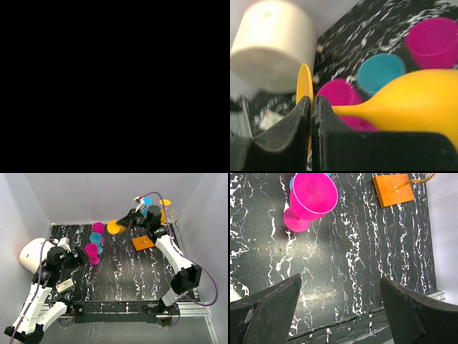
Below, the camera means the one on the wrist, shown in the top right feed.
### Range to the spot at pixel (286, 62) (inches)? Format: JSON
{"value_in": 22.0}

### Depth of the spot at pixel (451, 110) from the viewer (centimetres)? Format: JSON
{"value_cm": 17.6}

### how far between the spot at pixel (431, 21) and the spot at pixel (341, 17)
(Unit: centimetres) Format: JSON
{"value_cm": 45.1}

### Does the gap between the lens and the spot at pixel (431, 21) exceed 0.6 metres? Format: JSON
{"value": false}

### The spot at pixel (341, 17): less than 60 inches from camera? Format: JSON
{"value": true}

